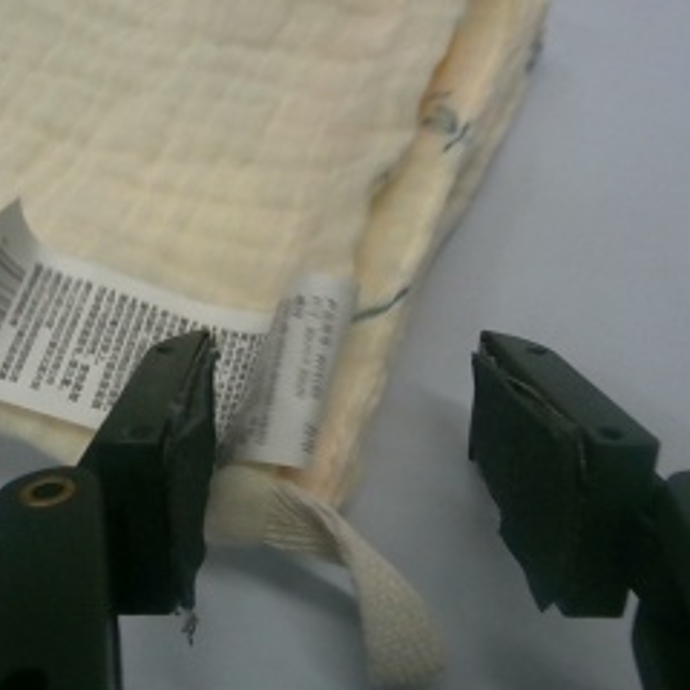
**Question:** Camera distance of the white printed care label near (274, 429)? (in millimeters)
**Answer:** Somewhere near 95 mm.

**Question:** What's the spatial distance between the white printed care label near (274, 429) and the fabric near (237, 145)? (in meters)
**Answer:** ~0.090 m

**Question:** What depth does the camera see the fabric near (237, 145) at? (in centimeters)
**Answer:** That's 15.8 cm.

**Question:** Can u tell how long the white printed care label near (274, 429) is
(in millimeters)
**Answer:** around 32 mm

